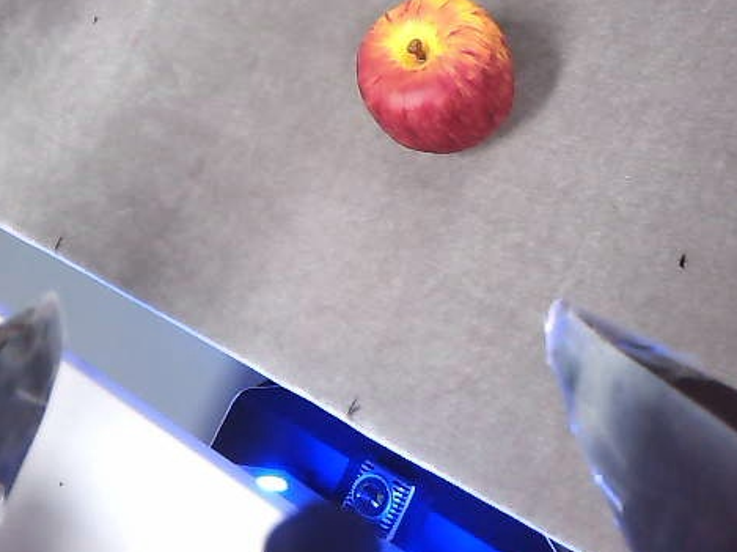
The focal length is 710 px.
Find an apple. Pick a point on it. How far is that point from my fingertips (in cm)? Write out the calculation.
Where the fingertips would meet: at (310, 320), depth ≈ 13.4 cm
Apple: at (436, 76), depth ≈ 31.0 cm
Forward = object depth - fingertip depth = 31.0 - 13.4 = 17.6 cm
Right of the fingertips ≈ 5.5 cm
Down from the fingertips ≈ -7.3 cm
Distance = sqrt(forward^2 + right^2 + down^2) = sqrt(17.6^2 + 5.5^2 + (-7.3)^2) = 19.8 cm
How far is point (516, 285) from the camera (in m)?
0.333
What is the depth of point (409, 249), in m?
0.359
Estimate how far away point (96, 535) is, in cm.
37.6
